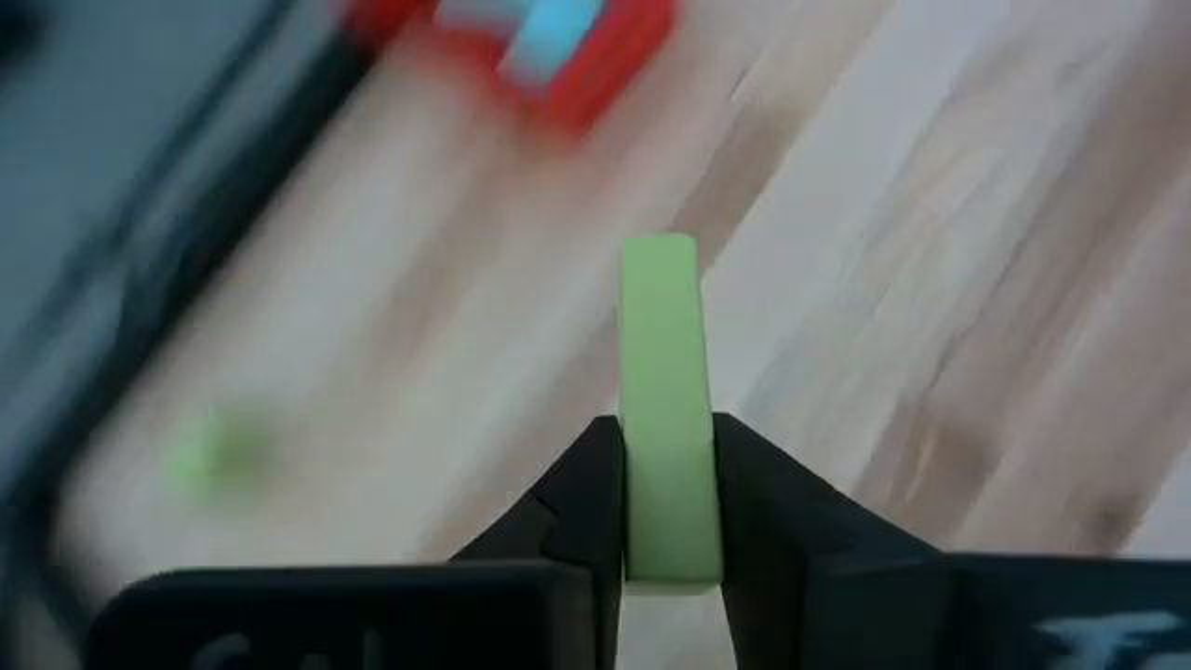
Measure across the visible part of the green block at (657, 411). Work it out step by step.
Actual span ≈ 1.4 cm
Endpoints: (620, 413), (709, 410)
Span in the image = sqrt((709 - 620)^2 + (413 - 410)^2) = 89 px
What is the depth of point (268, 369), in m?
0.302
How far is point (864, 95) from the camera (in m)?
0.265
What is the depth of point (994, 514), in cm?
21.4
